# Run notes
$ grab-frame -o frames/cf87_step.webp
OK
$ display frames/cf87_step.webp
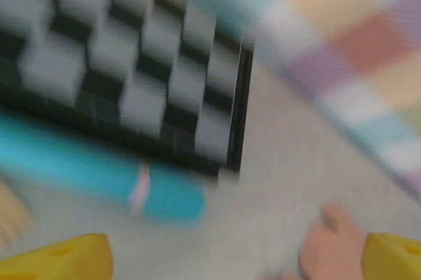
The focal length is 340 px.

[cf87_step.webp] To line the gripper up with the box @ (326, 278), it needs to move 13 centimetres right.
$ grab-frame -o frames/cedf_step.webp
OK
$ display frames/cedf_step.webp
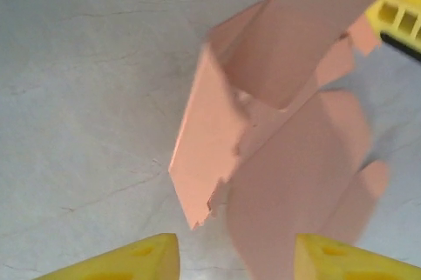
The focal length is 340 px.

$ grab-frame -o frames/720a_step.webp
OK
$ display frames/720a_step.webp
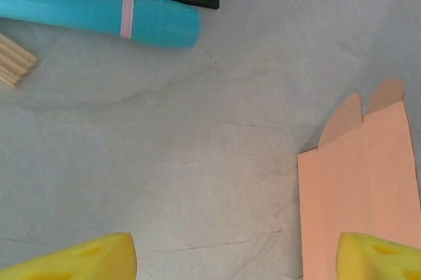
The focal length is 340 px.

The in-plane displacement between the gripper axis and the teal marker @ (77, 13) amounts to 13 centimetres left and 3 centimetres up.
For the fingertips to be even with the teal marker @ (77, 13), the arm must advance 22 centimetres.
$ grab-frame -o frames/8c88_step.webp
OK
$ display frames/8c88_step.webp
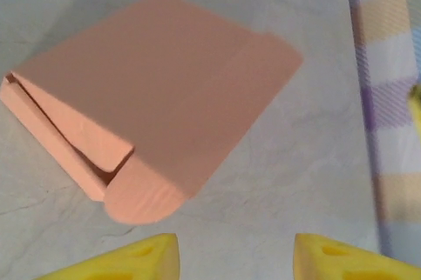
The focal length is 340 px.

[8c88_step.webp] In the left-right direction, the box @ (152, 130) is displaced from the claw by 5 centimetres left.
